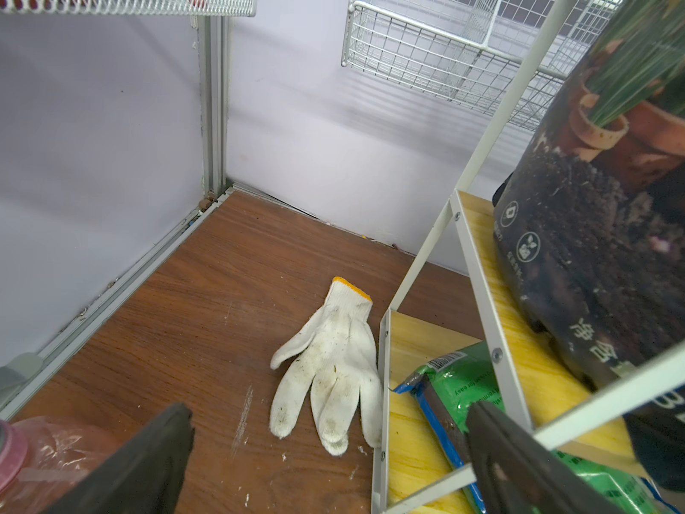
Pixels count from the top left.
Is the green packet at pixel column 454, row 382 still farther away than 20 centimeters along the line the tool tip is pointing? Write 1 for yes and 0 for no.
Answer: 0
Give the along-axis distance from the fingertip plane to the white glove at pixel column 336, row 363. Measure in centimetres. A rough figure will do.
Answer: 18 centimeters
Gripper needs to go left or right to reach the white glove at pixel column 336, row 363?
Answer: Right
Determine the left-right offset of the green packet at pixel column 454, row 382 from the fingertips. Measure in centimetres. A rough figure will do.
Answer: Right: 11 centimeters
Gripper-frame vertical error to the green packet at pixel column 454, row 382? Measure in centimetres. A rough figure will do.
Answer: Down: 12 centimeters
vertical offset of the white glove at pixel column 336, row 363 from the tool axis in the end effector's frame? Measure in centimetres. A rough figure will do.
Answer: Down: 16 centimeters
